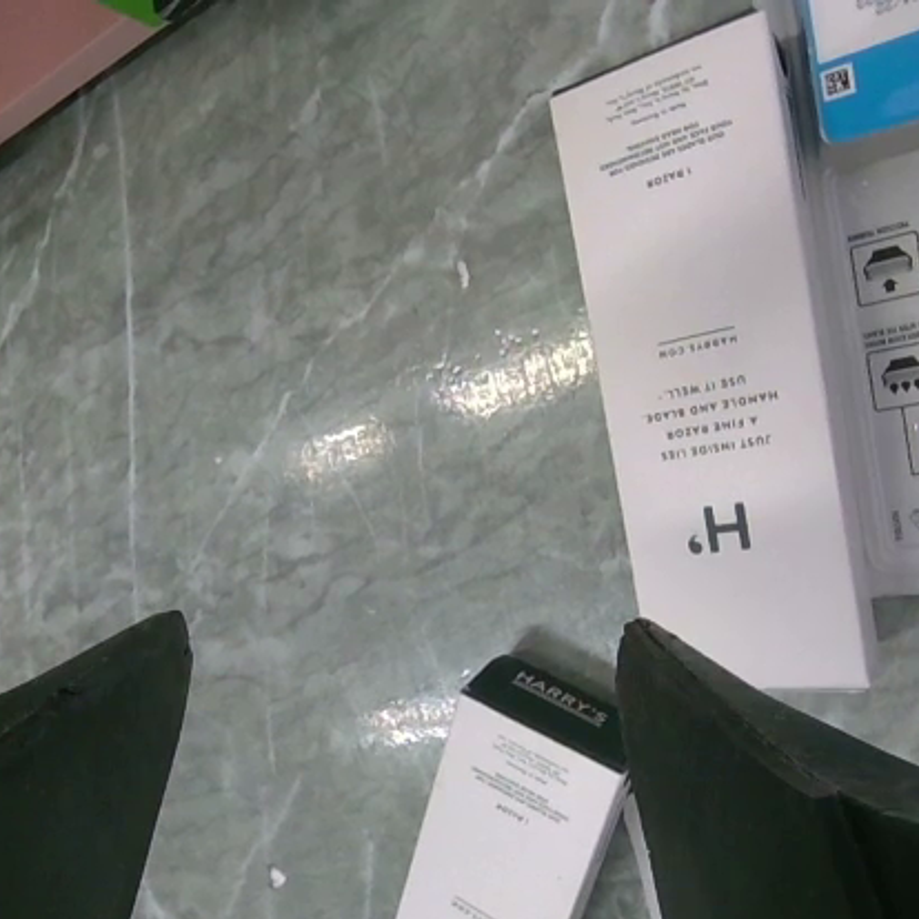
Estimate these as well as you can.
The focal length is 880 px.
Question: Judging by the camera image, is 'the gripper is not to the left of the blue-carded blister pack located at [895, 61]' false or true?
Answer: false

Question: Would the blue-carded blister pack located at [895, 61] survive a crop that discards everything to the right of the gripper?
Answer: no

